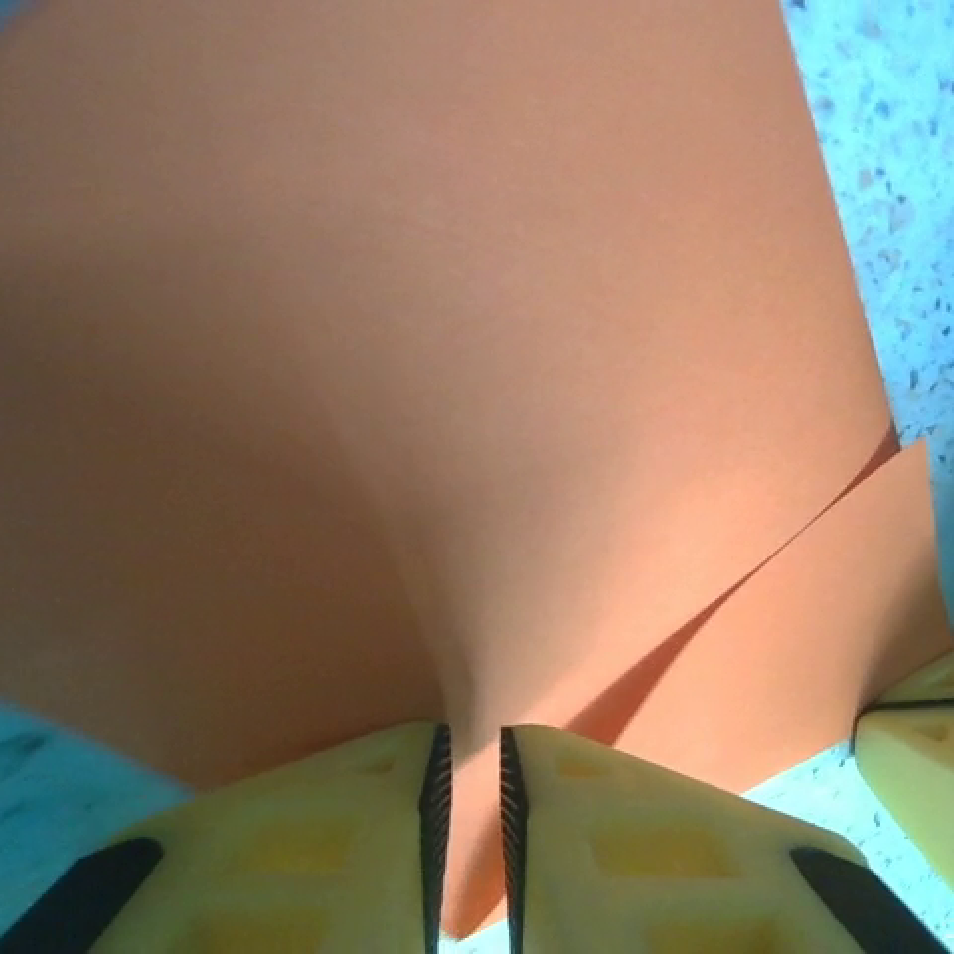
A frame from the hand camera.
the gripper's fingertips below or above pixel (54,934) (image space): above
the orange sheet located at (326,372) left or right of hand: left
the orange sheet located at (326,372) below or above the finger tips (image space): above
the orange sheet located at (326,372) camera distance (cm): 7
